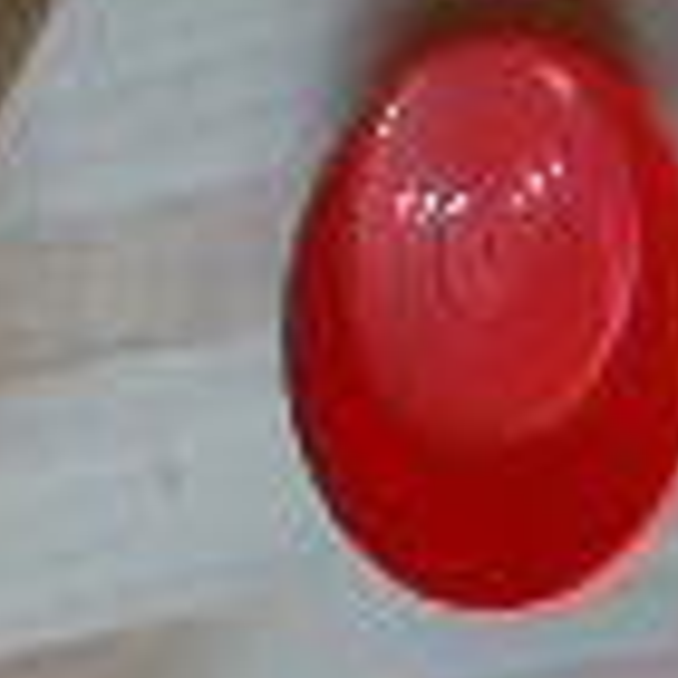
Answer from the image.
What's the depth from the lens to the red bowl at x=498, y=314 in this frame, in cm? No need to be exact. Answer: 36 cm
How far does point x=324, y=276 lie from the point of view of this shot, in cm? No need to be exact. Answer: 34 cm
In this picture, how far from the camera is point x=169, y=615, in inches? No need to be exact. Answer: 16 in
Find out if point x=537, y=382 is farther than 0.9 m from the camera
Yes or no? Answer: no
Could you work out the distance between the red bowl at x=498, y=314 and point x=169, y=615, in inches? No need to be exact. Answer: 5 in
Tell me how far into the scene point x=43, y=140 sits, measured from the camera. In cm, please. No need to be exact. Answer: 35 cm
